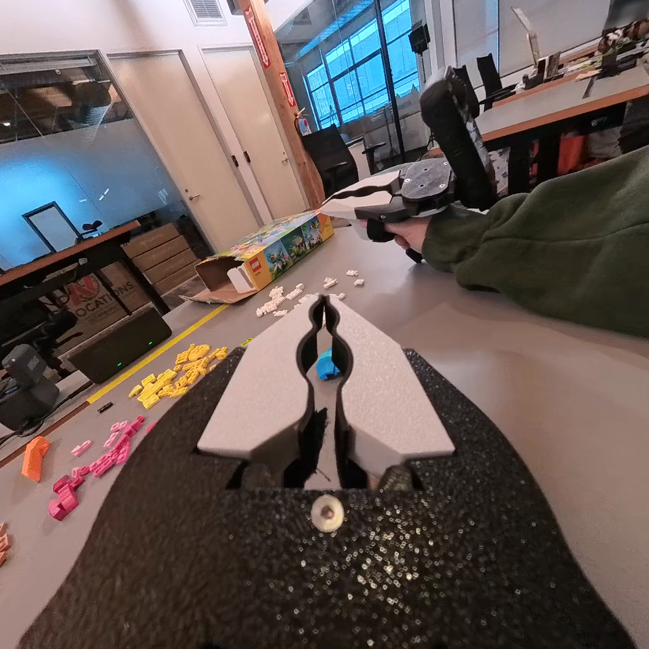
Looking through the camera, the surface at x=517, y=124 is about 1173 mm away.
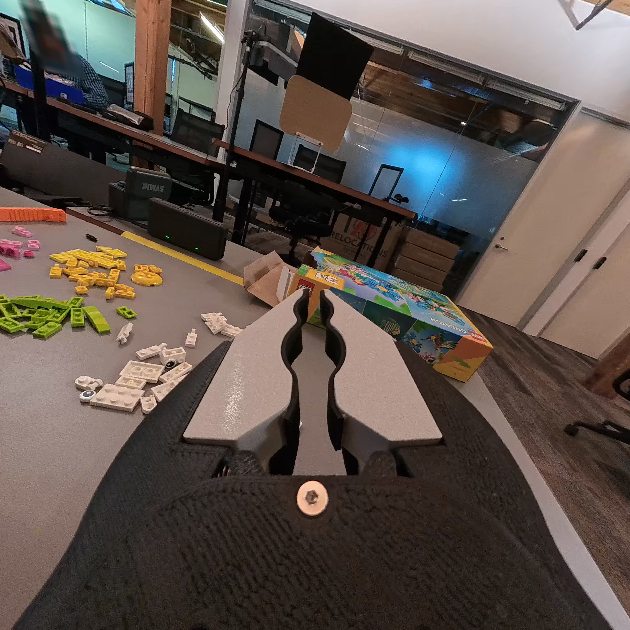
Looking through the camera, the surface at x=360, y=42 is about 1130 mm away.
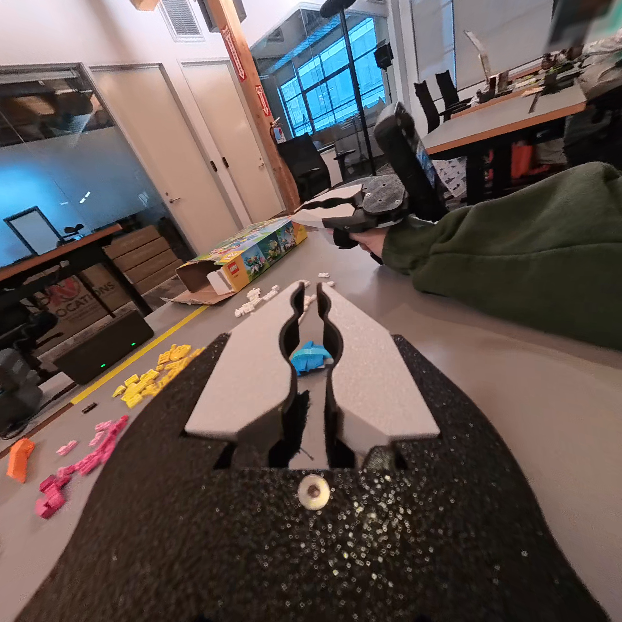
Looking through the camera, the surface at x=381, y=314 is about 303 mm away.
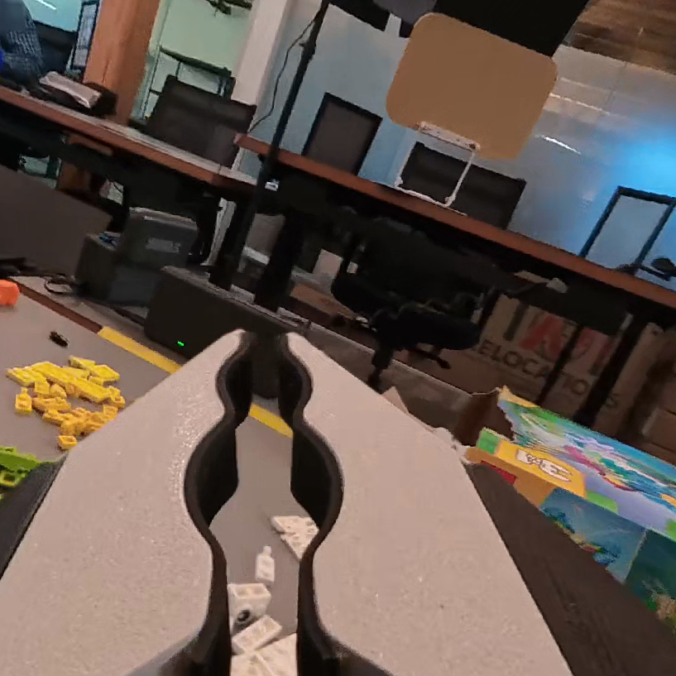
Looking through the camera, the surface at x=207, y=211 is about 2581 mm away.
